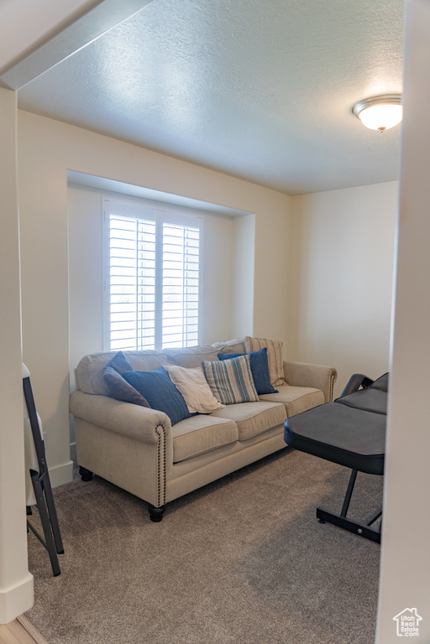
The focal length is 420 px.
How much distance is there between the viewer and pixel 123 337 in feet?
13.0

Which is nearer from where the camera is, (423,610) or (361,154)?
(423,610)

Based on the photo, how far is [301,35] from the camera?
197 centimetres

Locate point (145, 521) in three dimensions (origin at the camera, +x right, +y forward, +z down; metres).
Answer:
(-0.44, 2.63, 1.26)

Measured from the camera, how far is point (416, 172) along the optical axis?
764 millimetres

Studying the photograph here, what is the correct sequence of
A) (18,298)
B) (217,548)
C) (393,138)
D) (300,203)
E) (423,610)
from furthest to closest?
(300,203), (393,138), (217,548), (18,298), (423,610)

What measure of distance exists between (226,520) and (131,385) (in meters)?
1.12

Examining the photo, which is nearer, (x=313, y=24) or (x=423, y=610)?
(x=423, y=610)

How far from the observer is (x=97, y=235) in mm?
3721

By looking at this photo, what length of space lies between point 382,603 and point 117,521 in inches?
84.2

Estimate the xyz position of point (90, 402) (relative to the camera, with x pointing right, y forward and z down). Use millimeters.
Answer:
(-902, 3020, 586)

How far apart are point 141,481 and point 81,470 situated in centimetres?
80

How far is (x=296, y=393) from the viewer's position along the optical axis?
3.97 meters

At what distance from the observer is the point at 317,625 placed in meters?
1.80

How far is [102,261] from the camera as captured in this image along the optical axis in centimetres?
375

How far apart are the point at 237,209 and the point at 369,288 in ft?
5.74

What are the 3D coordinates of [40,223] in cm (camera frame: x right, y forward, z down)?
(-125, 300, -71)

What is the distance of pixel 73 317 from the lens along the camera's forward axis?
3609 mm

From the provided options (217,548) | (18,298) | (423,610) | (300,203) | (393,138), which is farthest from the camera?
(300,203)

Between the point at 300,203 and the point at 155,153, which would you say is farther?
the point at 300,203

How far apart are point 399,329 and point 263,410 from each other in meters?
2.73

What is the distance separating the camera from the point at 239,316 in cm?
504

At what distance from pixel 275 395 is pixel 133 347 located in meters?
1.44
